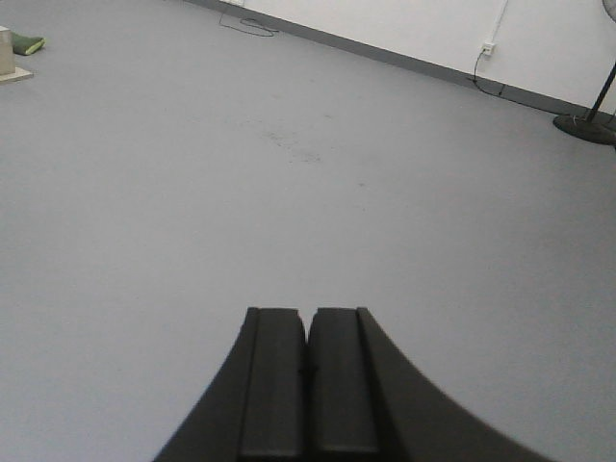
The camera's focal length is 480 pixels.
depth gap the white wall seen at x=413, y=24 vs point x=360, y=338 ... 345 centimetres
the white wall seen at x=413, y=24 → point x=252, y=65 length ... 134 centimetres
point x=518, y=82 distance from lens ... 347 centimetres
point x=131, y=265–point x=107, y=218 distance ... 25 centimetres
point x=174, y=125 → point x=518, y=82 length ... 258 centimetres
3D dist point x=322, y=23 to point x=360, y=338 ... 404 centimetres
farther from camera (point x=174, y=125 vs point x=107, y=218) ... point x=174, y=125
